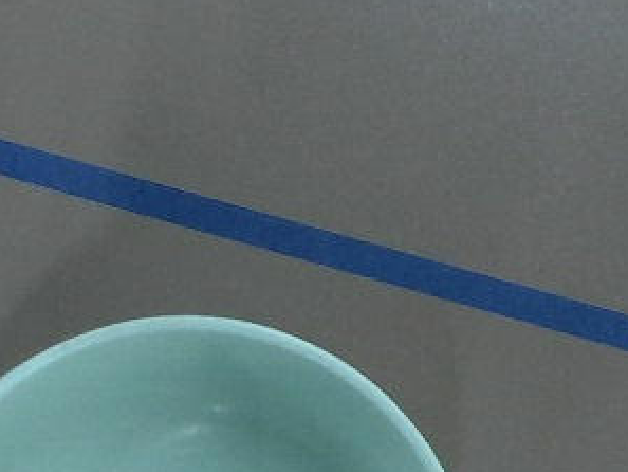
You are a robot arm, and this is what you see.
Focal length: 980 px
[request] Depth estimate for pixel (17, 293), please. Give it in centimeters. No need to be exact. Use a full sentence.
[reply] Pixel (17, 293) sits 28 cm from the camera.
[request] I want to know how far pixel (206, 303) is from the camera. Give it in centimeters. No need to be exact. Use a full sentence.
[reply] The distance between the lens and pixel (206, 303) is 28 cm.
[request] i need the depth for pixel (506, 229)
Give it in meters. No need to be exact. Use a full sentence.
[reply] In camera coordinates, pixel (506, 229) has a depth of 0.28 m.
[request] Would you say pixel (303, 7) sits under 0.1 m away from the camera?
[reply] no
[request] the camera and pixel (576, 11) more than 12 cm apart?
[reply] yes
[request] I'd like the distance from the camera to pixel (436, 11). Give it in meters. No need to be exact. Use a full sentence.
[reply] Looking through the camera, pixel (436, 11) is about 0.28 m away.
